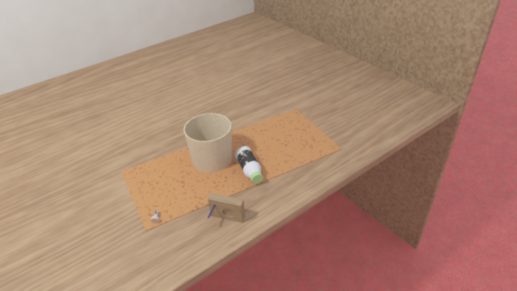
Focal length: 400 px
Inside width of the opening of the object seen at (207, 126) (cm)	12
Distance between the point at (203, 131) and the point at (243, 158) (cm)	15
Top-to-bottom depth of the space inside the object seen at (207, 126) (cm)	10
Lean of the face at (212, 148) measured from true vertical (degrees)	3
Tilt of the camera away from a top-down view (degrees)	51
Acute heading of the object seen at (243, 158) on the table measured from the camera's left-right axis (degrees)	69
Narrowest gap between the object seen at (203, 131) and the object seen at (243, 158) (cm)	1
